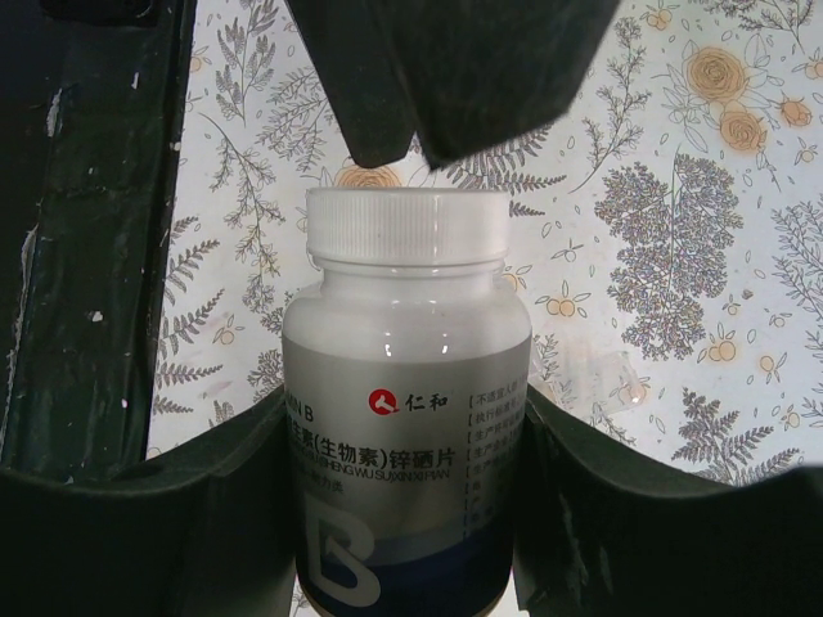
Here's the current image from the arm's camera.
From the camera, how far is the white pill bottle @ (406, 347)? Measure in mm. Depth: 81 millimeters.
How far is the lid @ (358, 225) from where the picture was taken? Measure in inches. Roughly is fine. Approximately 3 inches.
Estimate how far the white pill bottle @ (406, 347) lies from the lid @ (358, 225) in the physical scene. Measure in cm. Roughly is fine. 2 centimeters
